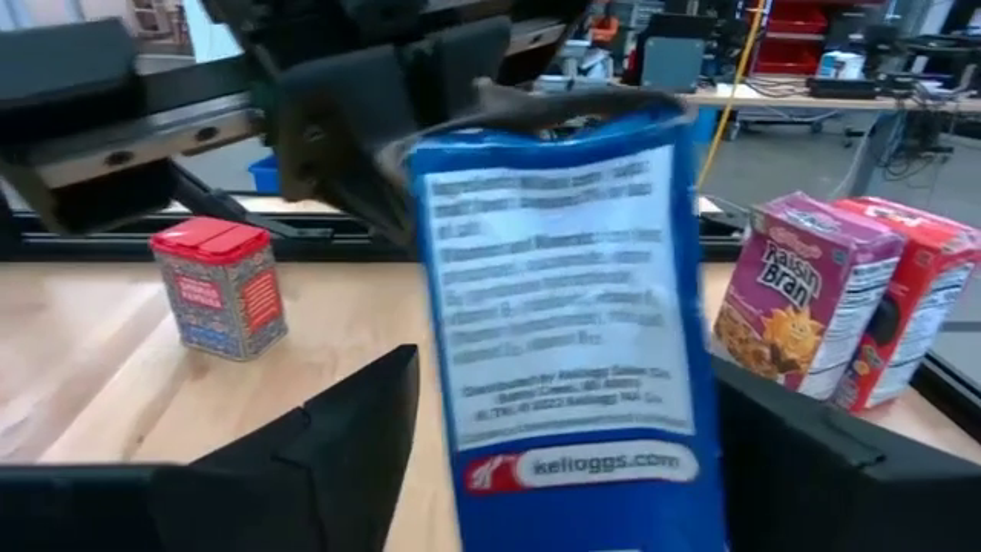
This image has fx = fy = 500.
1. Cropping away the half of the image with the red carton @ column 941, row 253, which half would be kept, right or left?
Left
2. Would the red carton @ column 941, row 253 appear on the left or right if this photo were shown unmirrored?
Right
